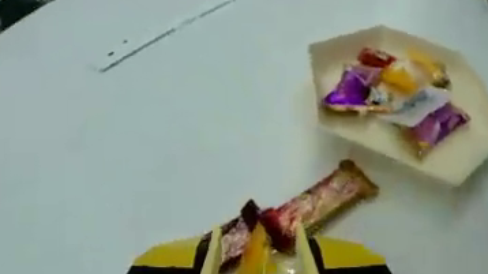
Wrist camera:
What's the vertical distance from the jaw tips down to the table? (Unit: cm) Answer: Roughly 6.3 cm
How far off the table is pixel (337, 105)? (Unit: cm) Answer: Roughly 1.5 cm
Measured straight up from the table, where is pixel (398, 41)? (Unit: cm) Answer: Roughly 2.3 cm
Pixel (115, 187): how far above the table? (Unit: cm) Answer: Roughly 0.0 cm
